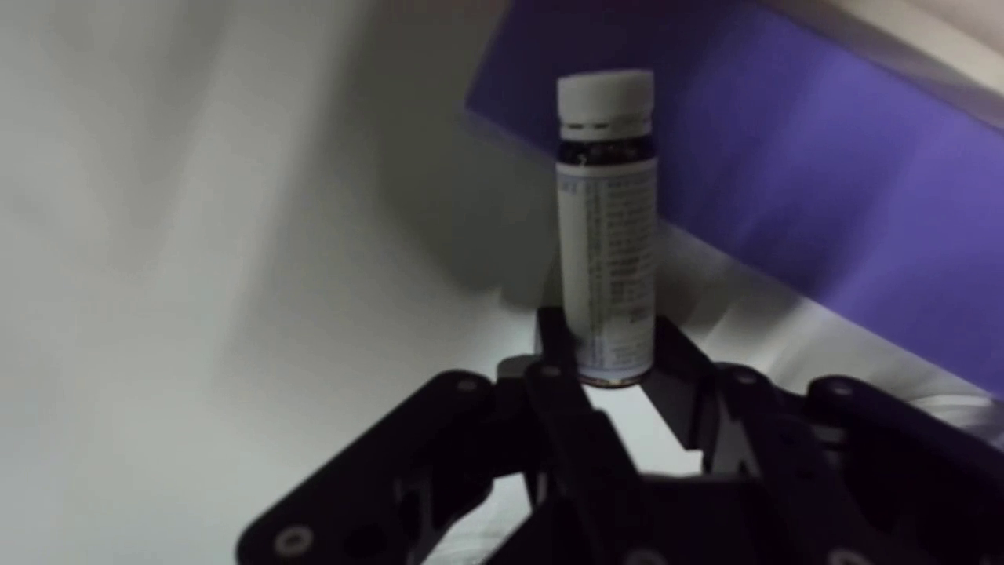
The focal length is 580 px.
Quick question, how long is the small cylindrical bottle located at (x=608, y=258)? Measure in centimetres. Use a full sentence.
From one end to the other, the small cylindrical bottle located at (x=608, y=258) is roughly 7.8 centimetres.
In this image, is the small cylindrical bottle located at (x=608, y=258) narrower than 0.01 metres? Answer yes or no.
no
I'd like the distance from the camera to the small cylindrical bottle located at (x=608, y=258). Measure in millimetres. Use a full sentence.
Relative to the camera, the small cylindrical bottle located at (x=608, y=258) sits at a depth of 140 millimetres.
